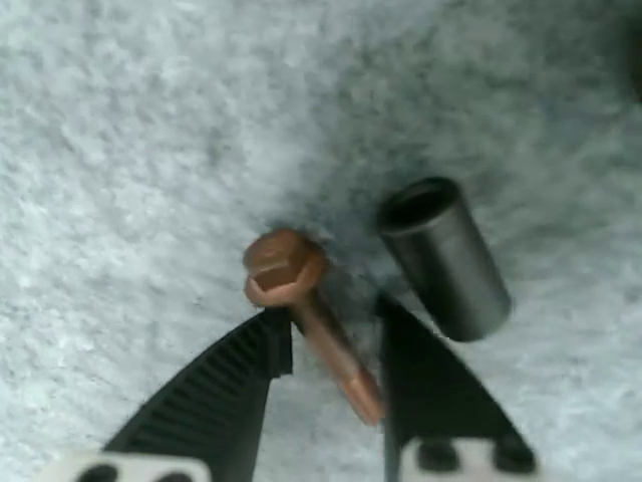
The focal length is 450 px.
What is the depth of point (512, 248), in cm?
10.6
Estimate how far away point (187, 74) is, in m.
0.09
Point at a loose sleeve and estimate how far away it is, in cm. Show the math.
Location: (441, 256)
Endpoints: (407, 186), (483, 338)
Size in pixels = √((483 - 407)² + (338 - 186)²) = 170 px
Actual size ≈ 3.7 cm
Depth = focal length · actual size / size in pixels = 450 · 3.7 / 170 = 9.8 cm
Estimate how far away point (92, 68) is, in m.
0.10
